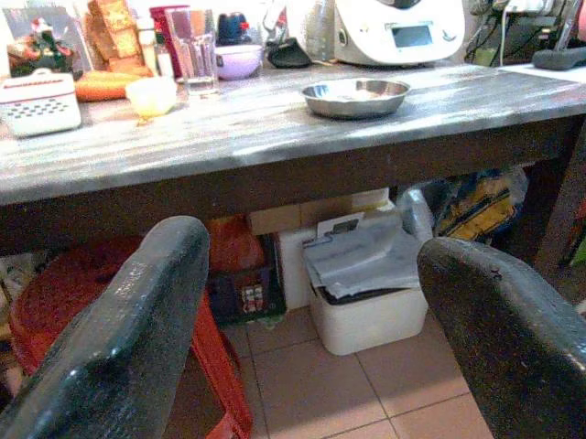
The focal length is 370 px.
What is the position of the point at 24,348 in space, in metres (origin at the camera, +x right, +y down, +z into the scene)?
(-0.397, 0.193, 0.536)

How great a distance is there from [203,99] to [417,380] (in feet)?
2.72

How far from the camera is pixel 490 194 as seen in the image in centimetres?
91.6

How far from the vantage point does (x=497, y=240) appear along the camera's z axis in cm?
98.5

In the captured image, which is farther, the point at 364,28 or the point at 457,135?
the point at 364,28

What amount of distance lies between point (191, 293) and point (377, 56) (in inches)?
32.19

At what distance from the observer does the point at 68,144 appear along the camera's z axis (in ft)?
1.58

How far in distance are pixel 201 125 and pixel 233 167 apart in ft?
0.47

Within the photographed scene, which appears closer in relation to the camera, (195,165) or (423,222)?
(195,165)

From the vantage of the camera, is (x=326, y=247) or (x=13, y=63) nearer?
(x=13, y=63)

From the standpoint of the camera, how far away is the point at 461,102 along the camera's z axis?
0.53m

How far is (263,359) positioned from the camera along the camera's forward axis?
1008 millimetres

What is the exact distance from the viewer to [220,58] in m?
0.79

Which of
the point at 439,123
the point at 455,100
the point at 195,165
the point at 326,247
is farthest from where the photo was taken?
the point at 326,247

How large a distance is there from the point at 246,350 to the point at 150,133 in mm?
733

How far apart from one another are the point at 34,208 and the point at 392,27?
0.76 meters

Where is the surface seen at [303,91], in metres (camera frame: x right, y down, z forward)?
(0.011, -0.183, 0.536)

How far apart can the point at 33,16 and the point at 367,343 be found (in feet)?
3.61

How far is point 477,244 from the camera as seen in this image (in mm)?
87

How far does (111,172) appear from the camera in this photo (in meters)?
0.38

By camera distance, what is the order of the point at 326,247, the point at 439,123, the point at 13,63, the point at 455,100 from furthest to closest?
the point at 326,247 → the point at 13,63 → the point at 455,100 → the point at 439,123

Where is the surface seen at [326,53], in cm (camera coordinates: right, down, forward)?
(8.3, -44.2, 99.1)

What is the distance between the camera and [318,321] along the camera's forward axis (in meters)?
1.00
